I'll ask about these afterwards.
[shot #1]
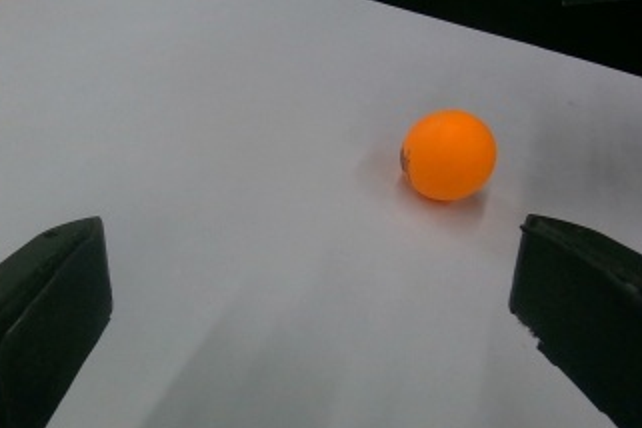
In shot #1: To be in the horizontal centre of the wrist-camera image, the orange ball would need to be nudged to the left.
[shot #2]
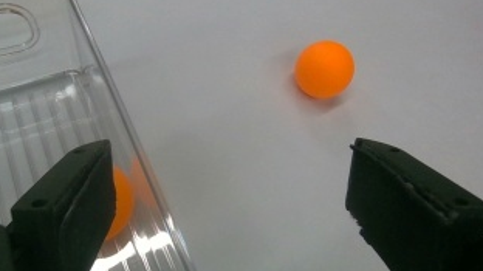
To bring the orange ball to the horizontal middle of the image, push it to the left.
